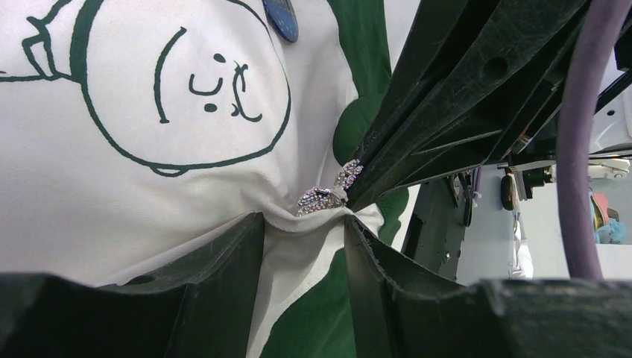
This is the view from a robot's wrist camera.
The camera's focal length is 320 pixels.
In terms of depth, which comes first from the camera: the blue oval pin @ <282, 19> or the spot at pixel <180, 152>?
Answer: spot at pixel <180, 152>
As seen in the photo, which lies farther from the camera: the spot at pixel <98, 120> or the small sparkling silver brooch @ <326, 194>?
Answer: small sparkling silver brooch @ <326, 194>
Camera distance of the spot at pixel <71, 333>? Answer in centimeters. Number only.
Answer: 3.7
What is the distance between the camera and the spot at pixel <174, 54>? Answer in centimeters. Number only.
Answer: 14.3
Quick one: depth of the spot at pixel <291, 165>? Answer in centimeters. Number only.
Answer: 19.0
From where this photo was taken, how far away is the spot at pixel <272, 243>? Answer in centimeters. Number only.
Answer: 17.2
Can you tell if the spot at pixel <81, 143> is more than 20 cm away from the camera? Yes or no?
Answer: No.
